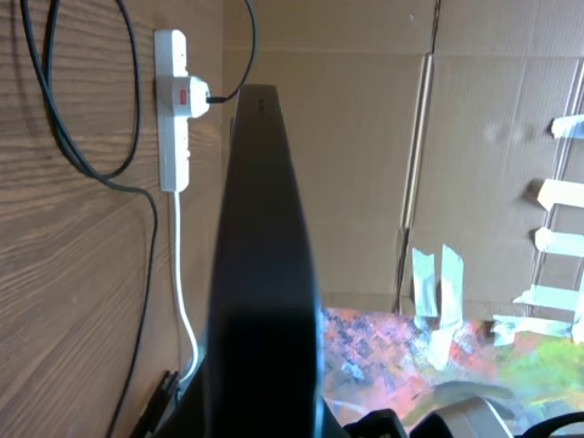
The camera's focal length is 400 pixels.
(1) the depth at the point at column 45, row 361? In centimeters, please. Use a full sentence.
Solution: The distance between the lens and the point at column 45, row 361 is 29.6 centimeters.
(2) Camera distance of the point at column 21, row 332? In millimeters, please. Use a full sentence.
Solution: Relative to the camera, the point at column 21, row 332 sits at a depth of 267 millimeters.
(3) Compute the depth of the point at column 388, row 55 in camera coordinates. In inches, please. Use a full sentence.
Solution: From the viewpoint of this photo, the point at column 388, row 55 is 34.0 inches away.
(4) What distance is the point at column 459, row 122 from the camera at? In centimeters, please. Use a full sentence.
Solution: The distance between the lens and the point at column 459, row 122 is 89.0 centimeters.
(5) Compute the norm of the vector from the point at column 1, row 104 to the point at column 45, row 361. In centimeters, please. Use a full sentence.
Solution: The point at column 1, row 104 and the point at column 45, row 361 sit about 19.7 centimeters from each other.
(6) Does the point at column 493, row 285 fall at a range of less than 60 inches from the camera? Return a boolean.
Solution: True
